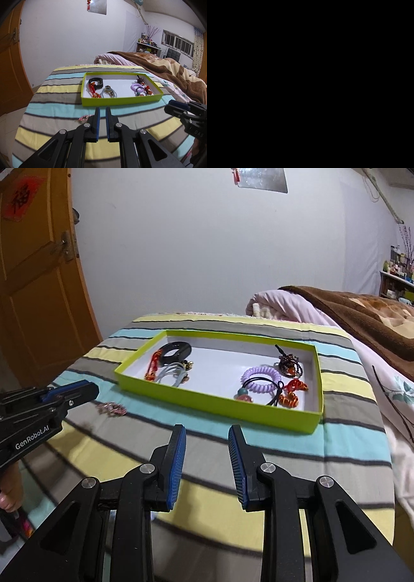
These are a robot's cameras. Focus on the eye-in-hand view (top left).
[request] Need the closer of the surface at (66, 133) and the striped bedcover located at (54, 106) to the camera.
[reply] Should be the surface at (66, 133).
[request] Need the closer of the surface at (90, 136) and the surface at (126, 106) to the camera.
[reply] Should be the surface at (90, 136).
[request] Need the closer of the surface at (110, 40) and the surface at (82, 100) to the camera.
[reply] Should be the surface at (82, 100).
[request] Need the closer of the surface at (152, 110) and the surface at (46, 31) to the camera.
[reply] Should be the surface at (152, 110).
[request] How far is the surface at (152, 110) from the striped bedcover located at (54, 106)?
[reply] Straight line: 11.7 inches.
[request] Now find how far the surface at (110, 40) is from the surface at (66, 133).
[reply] Roughly 67.7 inches.
